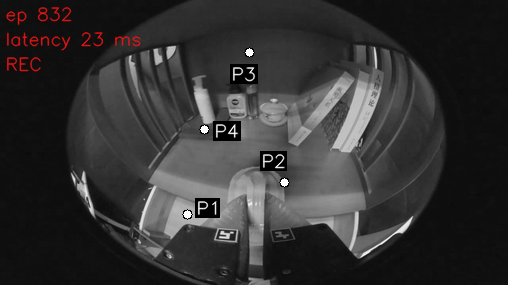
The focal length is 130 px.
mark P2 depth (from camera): 9.5 inches
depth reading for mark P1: 11.0 inches
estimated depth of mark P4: 13.8 inches
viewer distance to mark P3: 10.6 inches
